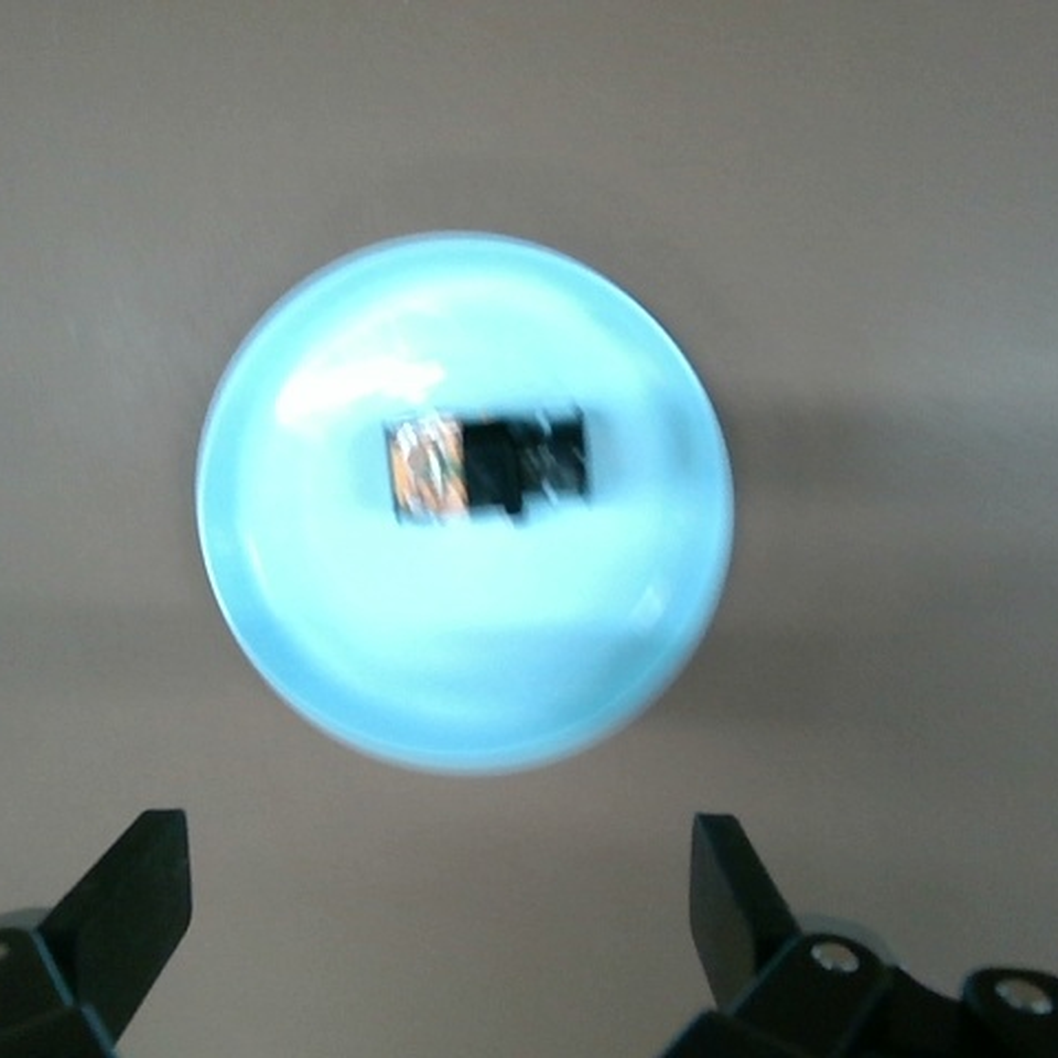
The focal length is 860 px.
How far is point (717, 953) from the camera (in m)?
0.134
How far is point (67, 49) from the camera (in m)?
0.294
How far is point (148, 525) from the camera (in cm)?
32.0
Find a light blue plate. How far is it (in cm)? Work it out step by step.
Position in the image: (483, 640)
Edge pixels: (463, 234), (463, 770)
Span in the image = 770 − 234 = 536 px
True span ≈ 19.0 cm
Depth = focal length × true span ÷ span in the image = 860 × 19.0 ÷ 536 = 30.5 cm
